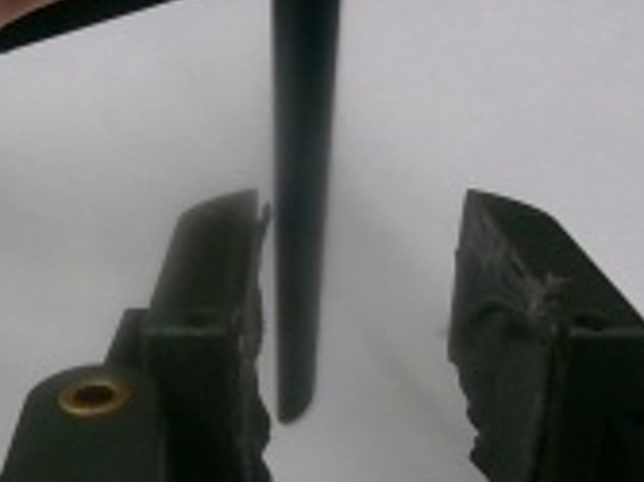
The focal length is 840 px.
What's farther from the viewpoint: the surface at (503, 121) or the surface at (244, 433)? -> the surface at (503, 121)
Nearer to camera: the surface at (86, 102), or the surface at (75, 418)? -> the surface at (75, 418)
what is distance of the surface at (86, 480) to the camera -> approximately 0.061 m
